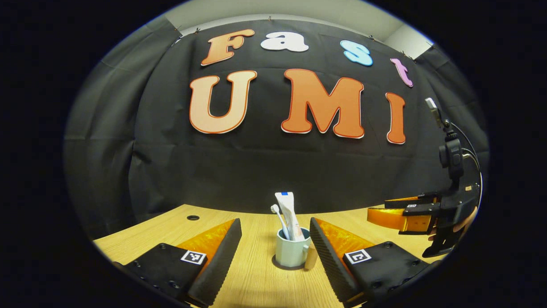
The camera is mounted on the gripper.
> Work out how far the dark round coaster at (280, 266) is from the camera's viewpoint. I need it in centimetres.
Roughly 28.2 cm.
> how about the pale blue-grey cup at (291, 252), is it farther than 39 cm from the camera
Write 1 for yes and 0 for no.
0
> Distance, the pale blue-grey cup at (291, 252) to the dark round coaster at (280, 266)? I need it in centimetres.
Looks like 9.0 cm.
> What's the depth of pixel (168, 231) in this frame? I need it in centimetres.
It's roughly 35.7 cm from the lens.
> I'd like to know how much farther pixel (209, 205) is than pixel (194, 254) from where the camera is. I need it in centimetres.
Pixel (209, 205) is 59.6 cm farther back.
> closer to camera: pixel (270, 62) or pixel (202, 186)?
That's pixel (270, 62).
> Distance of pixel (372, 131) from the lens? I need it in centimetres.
Somewhere near 59.2 cm.
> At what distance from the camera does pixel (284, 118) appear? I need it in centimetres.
Its depth is about 58.2 cm.
